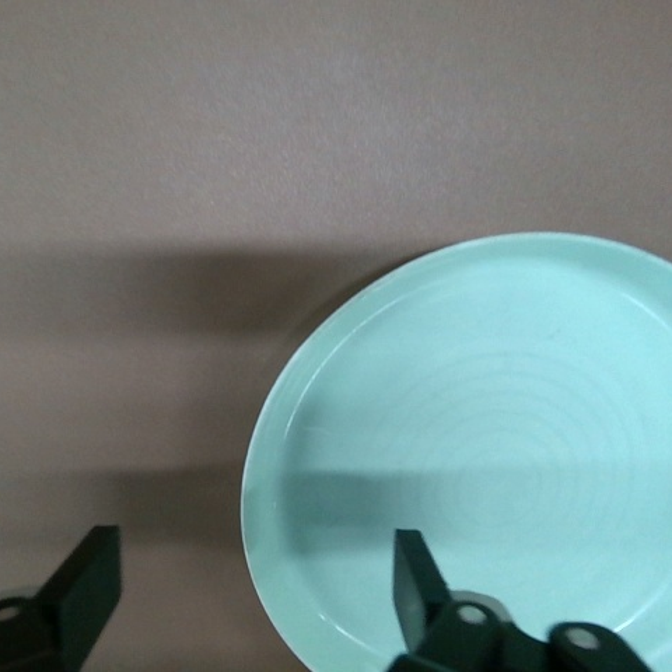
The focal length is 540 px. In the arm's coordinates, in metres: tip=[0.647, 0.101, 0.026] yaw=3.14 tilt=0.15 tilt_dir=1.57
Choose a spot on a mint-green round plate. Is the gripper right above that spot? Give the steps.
Mint-green round plate: pixel (518, 399)
Spot straight below the gripper: (262, 498)
Offset right in the image ≈ 0.092 m
Offset up in the image ≈ 0.032 m
Image right, in the arm's axes = (cos(yaw), sin(yaw)) = (cos(3.14), sin(3.14)) = (-1.000, 0.002)
Image up, in the arm's axes = (-sin(yaw), cos(yaw)) = (-0.002, -1.000)
Move = offset right × image right + offset up × image up = 0.092 × (-1.000, 0.002) + 0.032 × (-0.002, -1.000) = (-0.092, -0.032) m
Goal = tip + move = (0.647, 0.101) + (-0.092, -0.032) = (0.555, 0.069) m
Length of the move = √((-0.092)² + (-0.032)²) = 0.097 m
Lined up (within 0.02 m)? 0.097 ≥ 0.02, so no
